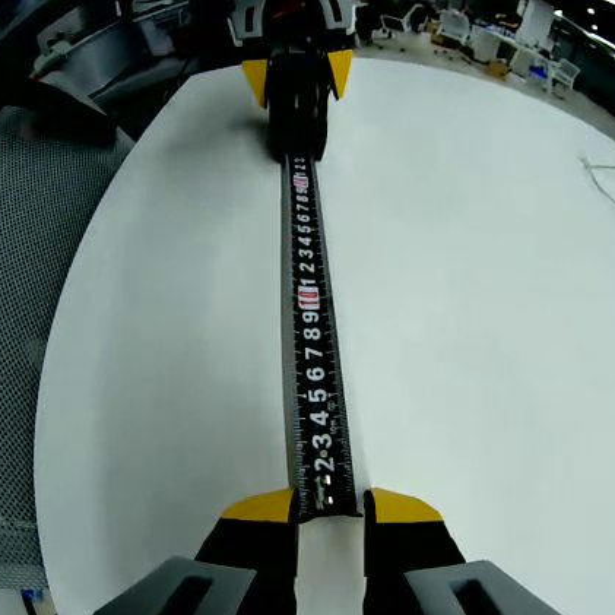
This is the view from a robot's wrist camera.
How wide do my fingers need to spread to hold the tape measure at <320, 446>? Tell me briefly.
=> Something like 2.4 centimetres.
